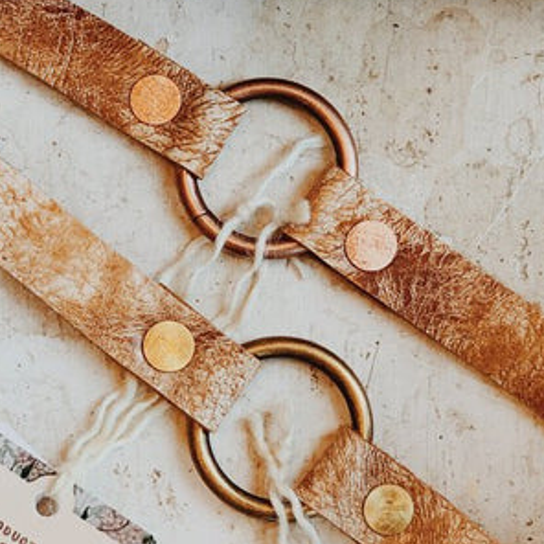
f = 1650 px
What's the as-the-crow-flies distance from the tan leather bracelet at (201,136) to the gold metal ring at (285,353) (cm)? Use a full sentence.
The gold metal ring at (285,353) lies at a distance from the tan leather bracelet at (201,136) of about 5.2 cm.
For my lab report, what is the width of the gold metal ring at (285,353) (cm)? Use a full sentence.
For the gold metal ring at (285,353), the width is 4.1 cm.
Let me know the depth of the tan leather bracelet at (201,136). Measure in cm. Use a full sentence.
From where the picture was taken, the tan leather bracelet at (201,136) is about 36.6 cm away.
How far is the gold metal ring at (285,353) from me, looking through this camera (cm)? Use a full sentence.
The scene depth at the gold metal ring at (285,353) is 36.7 cm.
